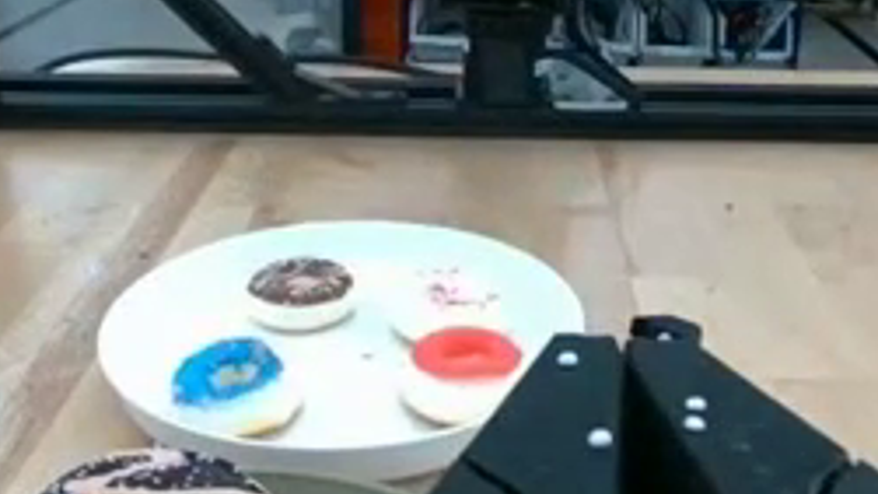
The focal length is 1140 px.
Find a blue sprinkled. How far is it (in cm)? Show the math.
Location: (232, 369)
Endpoints: (173, 398), (270, 349)
Size in pixels = √((270 − 173)² + (398 − 349)²) = 109 px
Physical size ≈ 4.0 cm
Depth = focal length × physical size ÷ size in pixels = 1140 × 4.0 ÷ 109 = 41.8 cm
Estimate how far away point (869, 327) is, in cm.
50.0
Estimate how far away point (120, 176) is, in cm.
67.2
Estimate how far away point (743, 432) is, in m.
0.079
